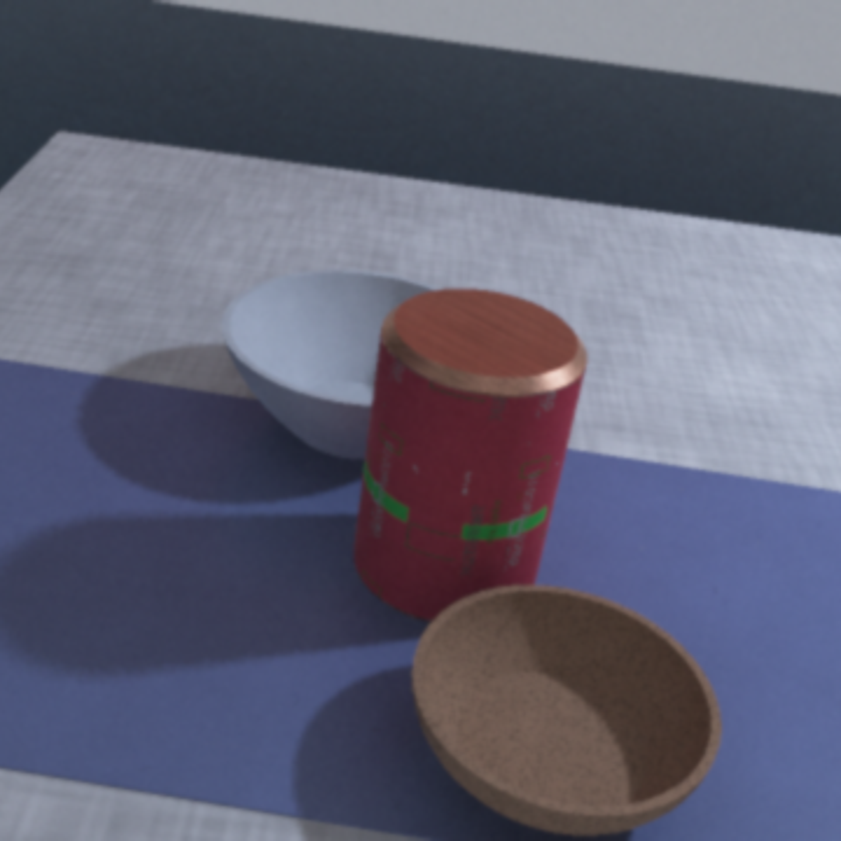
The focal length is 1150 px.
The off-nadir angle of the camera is 58°.
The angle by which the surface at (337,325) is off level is 55°.
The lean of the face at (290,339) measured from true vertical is 37°.
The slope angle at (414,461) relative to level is 90°.
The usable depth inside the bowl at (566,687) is 0.025 m.
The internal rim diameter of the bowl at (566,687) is 0.093 m.
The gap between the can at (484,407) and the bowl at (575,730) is 0.012 m.
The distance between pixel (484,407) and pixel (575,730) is 0.114 m.
